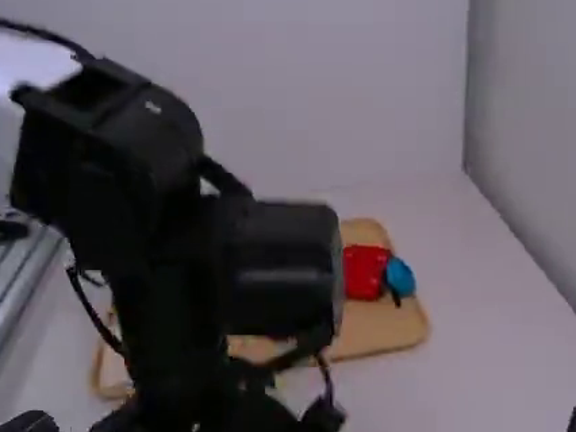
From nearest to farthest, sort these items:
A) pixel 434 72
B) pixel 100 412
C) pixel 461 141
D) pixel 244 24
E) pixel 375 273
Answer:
pixel 100 412, pixel 375 273, pixel 244 24, pixel 434 72, pixel 461 141

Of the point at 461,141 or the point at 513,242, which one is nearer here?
the point at 513,242

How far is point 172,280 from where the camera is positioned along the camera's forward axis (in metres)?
0.26

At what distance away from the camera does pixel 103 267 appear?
0.24 meters

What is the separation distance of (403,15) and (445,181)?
27.2 centimetres

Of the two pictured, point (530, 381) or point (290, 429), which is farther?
point (530, 381)

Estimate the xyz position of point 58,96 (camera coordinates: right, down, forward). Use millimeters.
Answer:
(-95, -49, 225)

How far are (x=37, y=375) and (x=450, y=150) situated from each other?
69.9cm

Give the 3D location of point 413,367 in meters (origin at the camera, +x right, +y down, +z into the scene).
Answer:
(0.132, 0.160, 0.545)

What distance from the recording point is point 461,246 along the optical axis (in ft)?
2.36

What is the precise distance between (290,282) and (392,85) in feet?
2.15

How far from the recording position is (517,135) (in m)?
0.73

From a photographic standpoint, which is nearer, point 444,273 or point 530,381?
point 530,381

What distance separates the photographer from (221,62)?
2.628 feet

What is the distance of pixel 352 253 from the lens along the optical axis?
686 mm

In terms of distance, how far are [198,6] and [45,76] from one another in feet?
1.90

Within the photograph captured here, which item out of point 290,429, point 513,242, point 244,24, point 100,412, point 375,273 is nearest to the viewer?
point 290,429

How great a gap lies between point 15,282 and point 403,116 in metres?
0.62

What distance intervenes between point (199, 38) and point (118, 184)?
61.7 centimetres

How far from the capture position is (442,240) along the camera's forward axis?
0.74 m

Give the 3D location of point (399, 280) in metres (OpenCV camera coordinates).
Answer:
(0.133, 0.077, 0.625)

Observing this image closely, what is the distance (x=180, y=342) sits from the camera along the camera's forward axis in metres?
0.28

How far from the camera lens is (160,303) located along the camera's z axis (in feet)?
0.86
